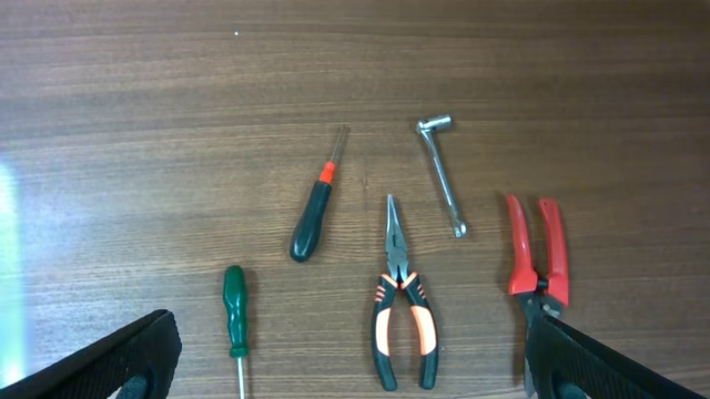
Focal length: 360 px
Query: If something is placed just right of the black-and-red screwdriver near (313, 211) in the picture, is it on the side of the black-and-red screwdriver near (313, 211) that faces the small metal wrench near (448, 197)? Format: JSON
Result: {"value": "yes"}
Query: Which direction, as seen by the camera, would carry the black-and-red screwdriver near (313, 211) away from the small metal wrench near (448, 197) rather than toward it: left or right? Format: JSON
Result: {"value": "left"}
